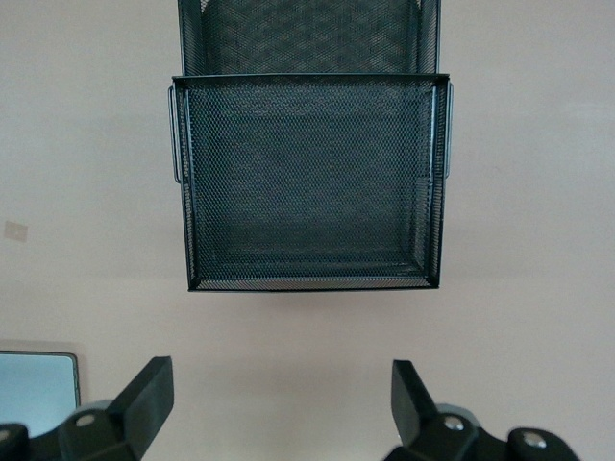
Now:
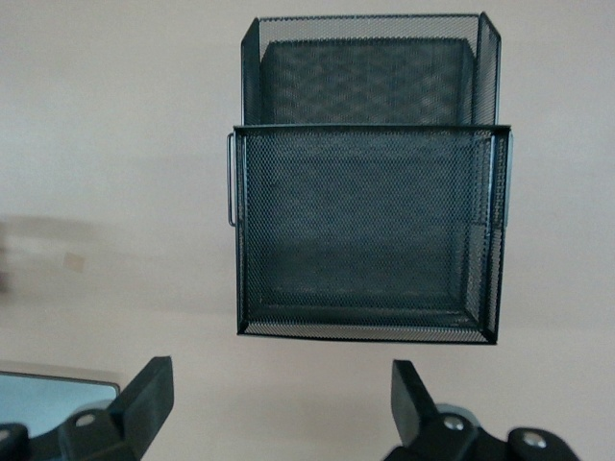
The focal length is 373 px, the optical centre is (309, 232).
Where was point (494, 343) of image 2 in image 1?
[436, 287]
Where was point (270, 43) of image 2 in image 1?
out of view
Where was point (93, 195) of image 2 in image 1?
[31, 160]
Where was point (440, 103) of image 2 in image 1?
[386, 62]
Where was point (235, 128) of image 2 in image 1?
[175, 78]
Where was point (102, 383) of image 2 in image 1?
[57, 354]
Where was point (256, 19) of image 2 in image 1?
out of view
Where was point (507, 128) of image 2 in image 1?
[446, 76]
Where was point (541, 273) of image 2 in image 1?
[484, 225]
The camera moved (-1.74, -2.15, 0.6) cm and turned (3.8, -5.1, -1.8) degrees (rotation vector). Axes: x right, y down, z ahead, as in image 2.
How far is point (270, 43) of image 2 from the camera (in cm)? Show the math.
In image 1: out of view, so can't triangulate
Depth by eye ≈ 47.8 cm
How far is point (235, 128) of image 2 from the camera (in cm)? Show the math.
In image 1: (175, 78)
Lens distortion: small
Corrected for the turn = (175, 78) rotated by (-3.8, 5.1, 1.8) degrees = (218, 106)
Parallax in y = 106 - 128 = -22 px
Pixels from centre = 106 - 232 = -126 px
Depth = (focal length · move down - pixels from centre · move ahead) / parallax = (373 · (-2.15) - (-126) · 0.6) / (-22) = (-801.95 - (-75.6)) / (-22) = -726.35 / (-22) = 33.0 cm
